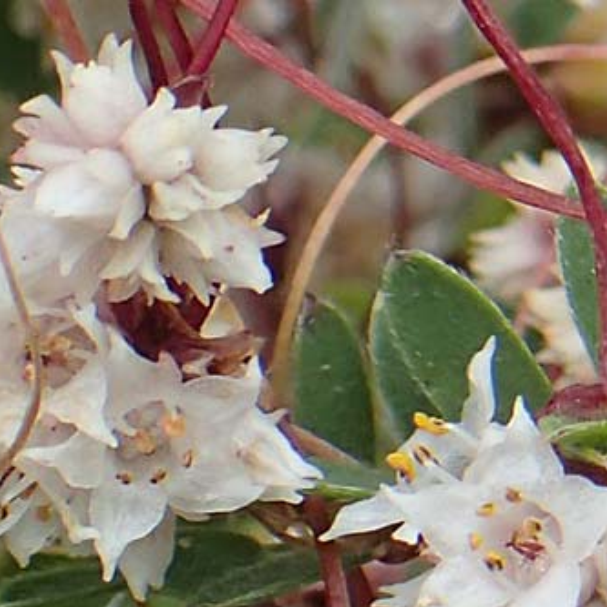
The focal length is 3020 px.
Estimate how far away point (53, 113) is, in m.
0.065
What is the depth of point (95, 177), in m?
0.064
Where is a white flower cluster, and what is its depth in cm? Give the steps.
Position in the image: (92, 383)
Edge pixels: (26, 558), (130, 55)
Size in the image = √((130 − 26)² + (558 − 55)²) = 514 px
Physical size ≈ 1.1 cm
Distance = focal length × physical size ÷ size in the image = 3020 × 1.1 ÷ 514 = 6.5 cm
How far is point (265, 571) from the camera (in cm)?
7.0
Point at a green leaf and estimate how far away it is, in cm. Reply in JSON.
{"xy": [190, 578], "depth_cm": 6.9}
